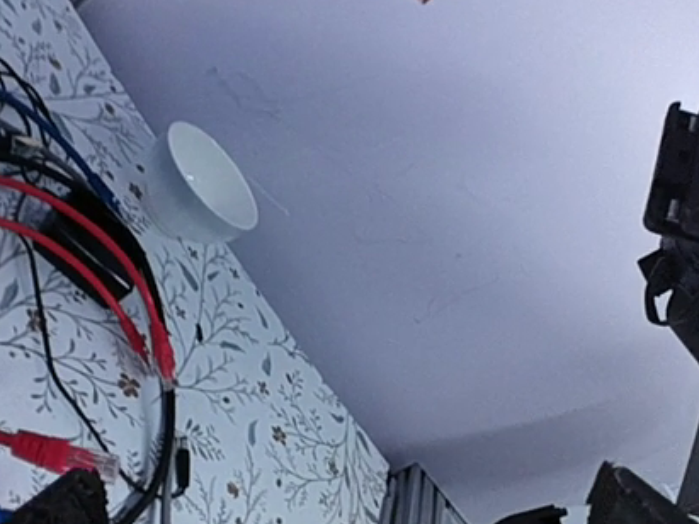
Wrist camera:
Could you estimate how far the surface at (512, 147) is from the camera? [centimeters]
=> The surface at (512, 147) sits about 60.0 centimetres away.
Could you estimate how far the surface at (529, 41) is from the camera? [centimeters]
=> The surface at (529, 41) sits about 57.1 centimetres away.
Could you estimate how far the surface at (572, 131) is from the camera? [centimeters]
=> The surface at (572, 131) sits about 58.6 centimetres away.
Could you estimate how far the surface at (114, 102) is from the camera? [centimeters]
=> The surface at (114, 102) sits about 54.8 centimetres away.
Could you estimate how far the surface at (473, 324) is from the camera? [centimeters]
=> The surface at (473, 324) sits about 65.0 centimetres away.
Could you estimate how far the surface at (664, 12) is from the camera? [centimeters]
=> The surface at (664, 12) sits about 53.8 centimetres away.
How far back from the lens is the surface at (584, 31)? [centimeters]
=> Approximately 55.9 centimetres.
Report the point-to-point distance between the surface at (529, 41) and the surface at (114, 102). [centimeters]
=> That's roughly 44.5 centimetres.
